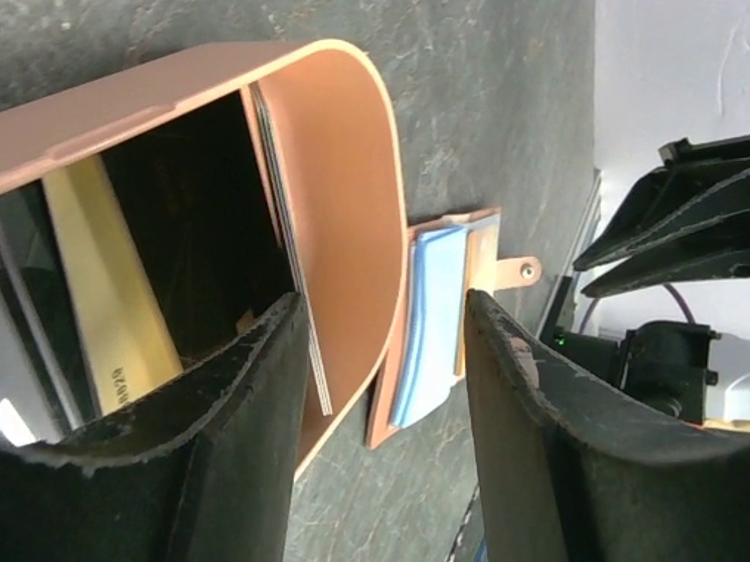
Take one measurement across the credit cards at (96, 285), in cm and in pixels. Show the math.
Physical span ≈ 1.6 cm
Edge pixels: (71, 295), (143, 269)
Apparent span = √((143 − 71)² + (295 − 269)²) = 77 px
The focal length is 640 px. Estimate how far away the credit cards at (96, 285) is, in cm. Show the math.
Distance = focal length × physical span / apparent span = 640 × 1.6 / 77 = 13.3 cm
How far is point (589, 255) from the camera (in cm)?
35.9
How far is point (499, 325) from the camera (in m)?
0.114
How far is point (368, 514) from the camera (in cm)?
30.8
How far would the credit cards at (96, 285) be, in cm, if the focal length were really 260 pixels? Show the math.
Distance = focal length × physical span / apparent span = 260 × 1.6 / 77 = 5.4 cm
